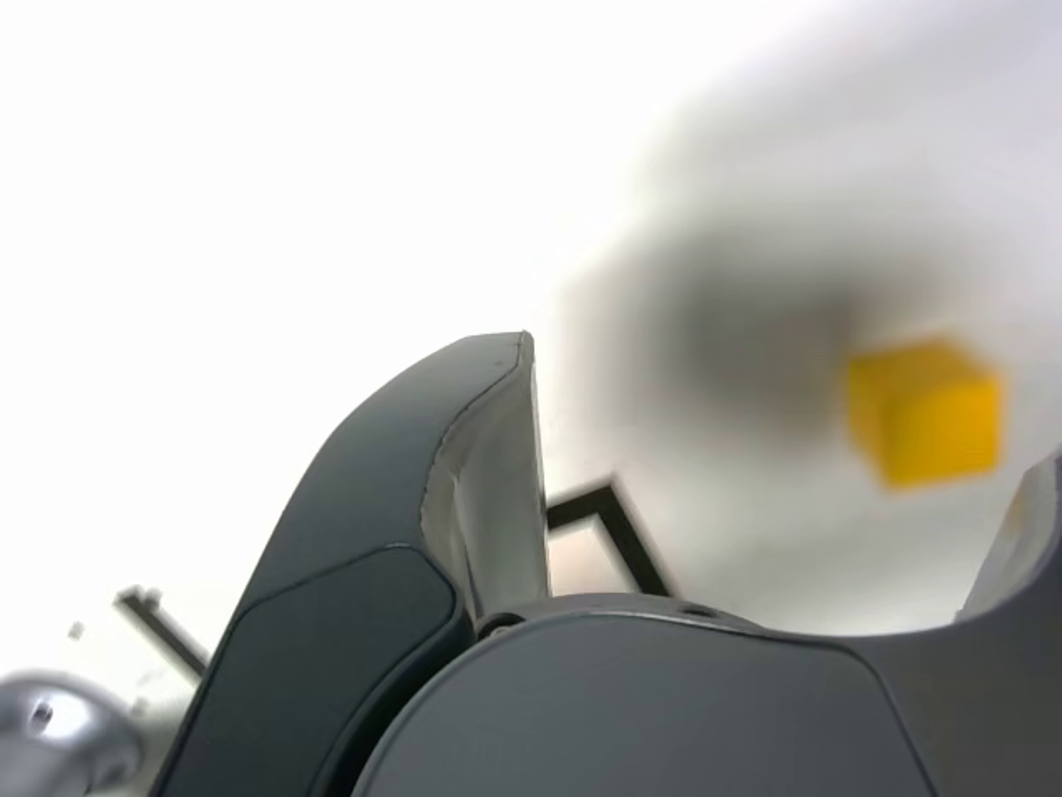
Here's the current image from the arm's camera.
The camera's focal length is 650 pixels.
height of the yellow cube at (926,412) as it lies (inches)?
1.5 inches.
